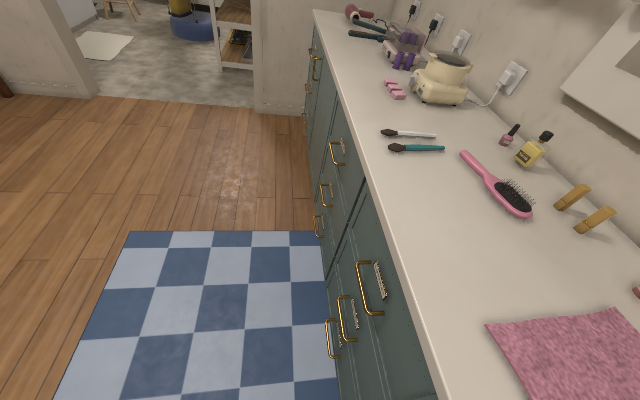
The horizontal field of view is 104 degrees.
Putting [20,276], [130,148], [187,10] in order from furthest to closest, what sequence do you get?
[187,10] > [130,148] > [20,276]

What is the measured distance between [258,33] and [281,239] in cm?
144.1

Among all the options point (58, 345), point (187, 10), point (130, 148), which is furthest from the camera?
point (187, 10)

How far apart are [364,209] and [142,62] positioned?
295.1cm

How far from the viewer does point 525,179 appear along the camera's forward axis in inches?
26.17

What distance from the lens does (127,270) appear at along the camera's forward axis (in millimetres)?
1147

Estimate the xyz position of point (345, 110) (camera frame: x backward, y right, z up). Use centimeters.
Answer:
(-80.0, 8.1, 28.3)

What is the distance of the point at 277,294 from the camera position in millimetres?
1177

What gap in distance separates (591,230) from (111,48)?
12.329 ft

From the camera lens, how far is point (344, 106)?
813 mm

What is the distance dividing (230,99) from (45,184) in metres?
1.399

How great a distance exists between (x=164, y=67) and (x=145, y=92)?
1.731 ft

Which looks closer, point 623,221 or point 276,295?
point 623,221

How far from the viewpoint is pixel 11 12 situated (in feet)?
5.090

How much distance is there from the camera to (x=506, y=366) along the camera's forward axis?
1.145 feet

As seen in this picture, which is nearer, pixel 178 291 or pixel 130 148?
pixel 178 291

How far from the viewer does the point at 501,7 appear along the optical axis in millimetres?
912

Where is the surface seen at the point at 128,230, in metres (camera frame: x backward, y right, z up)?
(-1.284, -0.971, -0.155)

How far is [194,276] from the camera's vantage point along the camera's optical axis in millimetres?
1175

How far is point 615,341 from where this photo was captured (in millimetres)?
389

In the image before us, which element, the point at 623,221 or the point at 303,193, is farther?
the point at 303,193

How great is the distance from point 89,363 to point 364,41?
178.1 cm

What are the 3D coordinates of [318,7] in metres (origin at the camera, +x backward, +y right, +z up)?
(-1.697, -0.010, 1.289)
